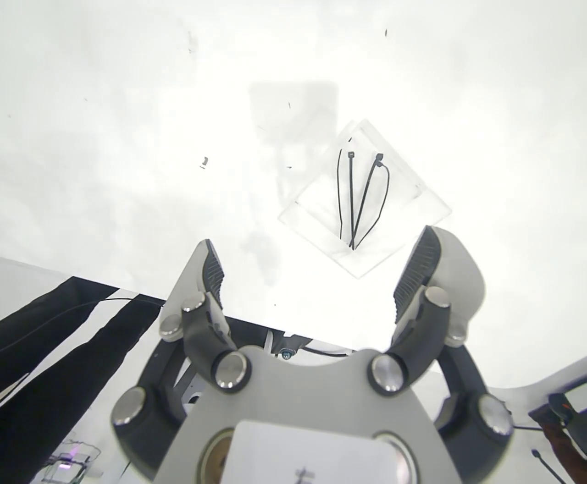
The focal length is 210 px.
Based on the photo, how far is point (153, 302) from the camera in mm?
838

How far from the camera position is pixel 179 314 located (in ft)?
0.255

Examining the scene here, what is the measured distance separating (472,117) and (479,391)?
0.570 ft

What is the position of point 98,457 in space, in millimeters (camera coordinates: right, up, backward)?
(-2530, -2756, -2376)

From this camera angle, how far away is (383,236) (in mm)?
207

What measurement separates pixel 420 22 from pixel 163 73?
0.182 m

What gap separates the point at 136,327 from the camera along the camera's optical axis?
754 millimetres

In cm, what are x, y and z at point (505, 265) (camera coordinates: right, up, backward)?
(20.3, -4.1, -21.3)

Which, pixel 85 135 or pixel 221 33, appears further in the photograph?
pixel 85 135

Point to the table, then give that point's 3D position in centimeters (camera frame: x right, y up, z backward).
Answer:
(138, 138), at (-15.0, 7.7, -17.8)

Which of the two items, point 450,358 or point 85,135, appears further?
point 85,135

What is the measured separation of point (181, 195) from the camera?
202 millimetres

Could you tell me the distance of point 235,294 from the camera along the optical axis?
0.266 metres

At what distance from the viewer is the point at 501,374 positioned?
0.304 metres

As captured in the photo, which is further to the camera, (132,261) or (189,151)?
(132,261)

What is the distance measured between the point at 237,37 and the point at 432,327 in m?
0.201

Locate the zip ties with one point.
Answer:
(351, 196)

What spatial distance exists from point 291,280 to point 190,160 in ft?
0.536

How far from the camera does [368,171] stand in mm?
177
